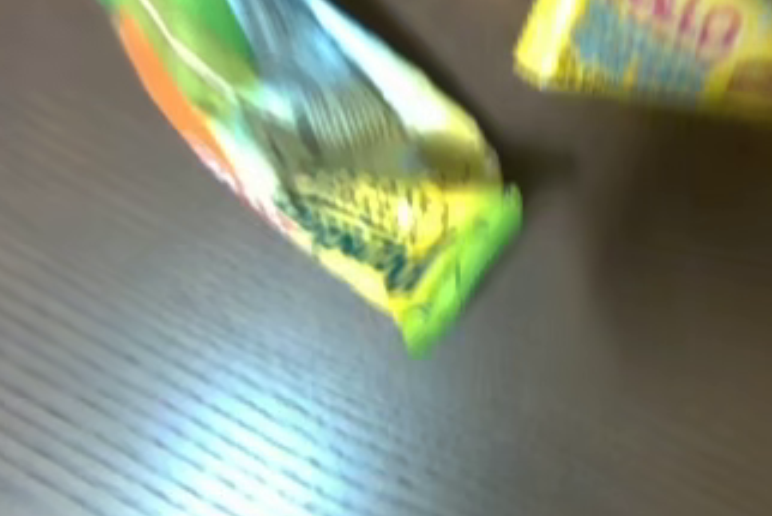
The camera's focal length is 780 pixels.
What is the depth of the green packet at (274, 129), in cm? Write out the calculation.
Real size ≈ 5.0 cm
Endpoints: (226, 184), (364, 31)
Apparent size = √((364 - 226)² + (184 - 31)²) = 206 px
Distance = focal length · real size / apparent size = 780 · 5.0 / 206 = 18.9 cm
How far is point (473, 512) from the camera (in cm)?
22.3
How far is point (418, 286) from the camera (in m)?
0.191
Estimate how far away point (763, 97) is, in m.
0.172
